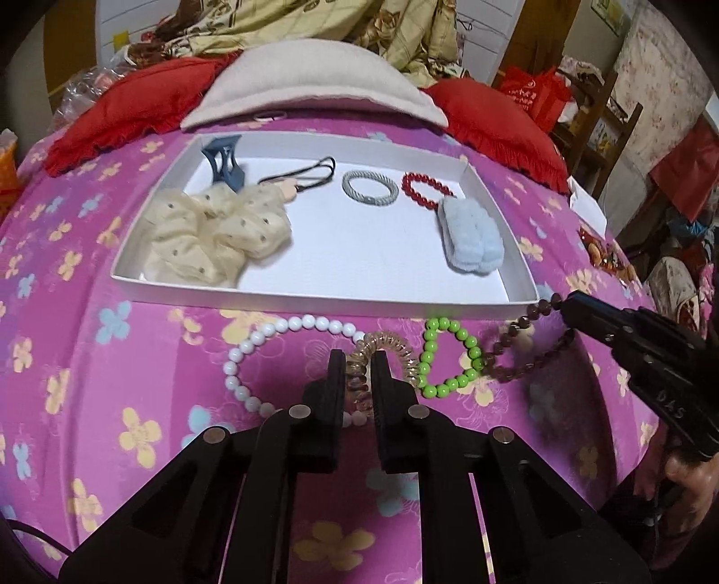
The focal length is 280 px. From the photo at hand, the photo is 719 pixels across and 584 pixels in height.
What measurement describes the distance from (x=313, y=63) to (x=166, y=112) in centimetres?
25.1

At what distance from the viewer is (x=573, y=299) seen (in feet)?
0.430

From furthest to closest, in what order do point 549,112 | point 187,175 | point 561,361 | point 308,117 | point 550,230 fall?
point 549,112 > point 308,117 > point 550,230 > point 187,175 > point 561,361

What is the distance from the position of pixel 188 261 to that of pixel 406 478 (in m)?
0.202

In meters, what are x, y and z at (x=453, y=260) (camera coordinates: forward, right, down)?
(0.229, 0.084, -0.029)

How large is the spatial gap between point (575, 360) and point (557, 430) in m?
0.082

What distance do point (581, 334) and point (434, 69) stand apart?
3.358ft

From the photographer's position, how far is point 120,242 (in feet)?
0.611

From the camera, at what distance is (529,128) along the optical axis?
0.400 metres

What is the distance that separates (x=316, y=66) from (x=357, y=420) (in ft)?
1.489

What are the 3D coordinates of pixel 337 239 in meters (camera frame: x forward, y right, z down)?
(0.231, -0.015, -0.046)

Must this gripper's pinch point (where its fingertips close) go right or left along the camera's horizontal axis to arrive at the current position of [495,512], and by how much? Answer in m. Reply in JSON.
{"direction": "right", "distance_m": 0.036}

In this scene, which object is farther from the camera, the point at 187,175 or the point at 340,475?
the point at 187,175

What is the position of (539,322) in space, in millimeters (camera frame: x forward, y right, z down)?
(227, 180, 28)

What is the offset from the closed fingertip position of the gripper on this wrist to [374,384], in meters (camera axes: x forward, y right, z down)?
(-0.035, 0.007, -0.003)

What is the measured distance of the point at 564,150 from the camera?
31.60 inches

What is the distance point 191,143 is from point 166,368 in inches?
9.39

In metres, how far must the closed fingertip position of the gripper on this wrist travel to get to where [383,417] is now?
0.053

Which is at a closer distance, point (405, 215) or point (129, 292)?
point (129, 292)

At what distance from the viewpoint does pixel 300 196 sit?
254 mm

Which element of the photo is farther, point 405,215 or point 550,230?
point 550,230

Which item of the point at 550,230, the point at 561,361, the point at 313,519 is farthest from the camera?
the point at 550,230

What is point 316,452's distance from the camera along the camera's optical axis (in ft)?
0.219

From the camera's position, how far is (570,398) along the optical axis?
0.187 meters

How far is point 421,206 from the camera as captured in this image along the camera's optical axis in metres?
0.279

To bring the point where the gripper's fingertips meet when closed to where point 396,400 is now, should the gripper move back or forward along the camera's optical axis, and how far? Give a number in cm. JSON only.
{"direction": "back", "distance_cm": 4.5}

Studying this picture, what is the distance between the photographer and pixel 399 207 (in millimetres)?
270
